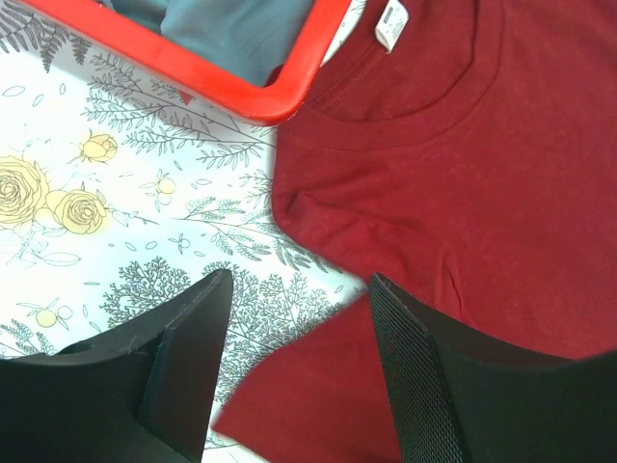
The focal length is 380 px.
To back away from the red cloth at (446, 164), should the gripper move toward the left or right side of the image?
Answer:
Left.
Which image direction, left or right, takes a centred tool toward the red cloth at (446, 164)?
Answer:
Right.
